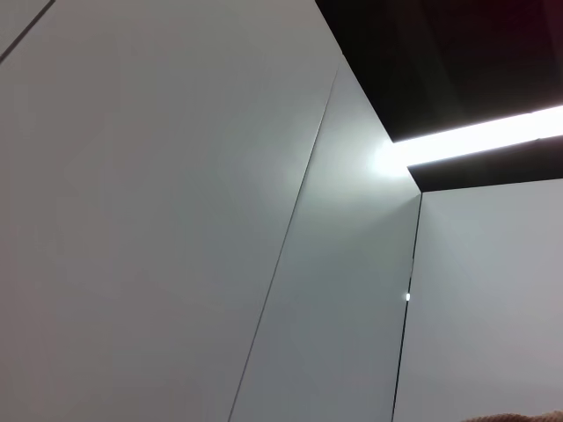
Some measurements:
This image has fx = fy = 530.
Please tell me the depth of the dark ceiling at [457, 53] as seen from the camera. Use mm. 2217 mm from the camera.
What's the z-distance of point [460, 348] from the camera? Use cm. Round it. It's roughly 100 cm from the lens.
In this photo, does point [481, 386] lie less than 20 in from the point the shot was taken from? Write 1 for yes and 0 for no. 0
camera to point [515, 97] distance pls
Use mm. 2342 mm.
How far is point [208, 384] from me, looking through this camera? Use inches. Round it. About 23 in.
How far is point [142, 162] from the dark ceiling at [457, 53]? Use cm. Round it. Roughly 198 cm in a straight line.
